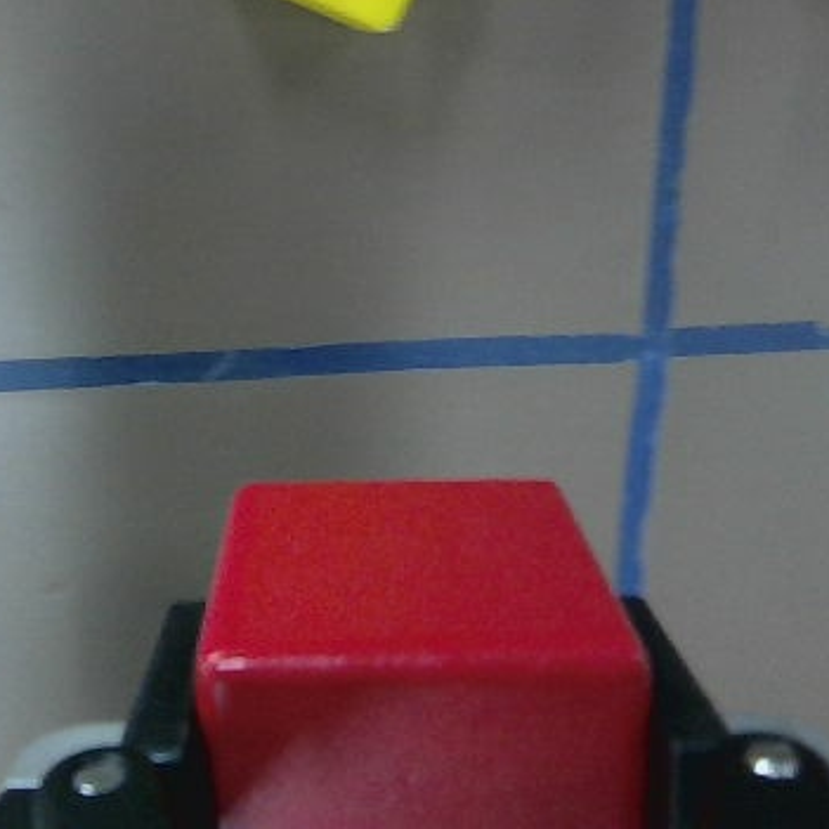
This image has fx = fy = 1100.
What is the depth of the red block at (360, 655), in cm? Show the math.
Physical size: about 4.9 cm
Edges: (199, 655), (643, 655)
Size in pixels = 643 - 199 = 444 px
Distance from the camera = focal length * physical size / size in pixels = 1100 * 4.9 / 444 = 12.1 cm
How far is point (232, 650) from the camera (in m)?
0.12
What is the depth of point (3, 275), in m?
0.33
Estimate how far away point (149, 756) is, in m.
0.12
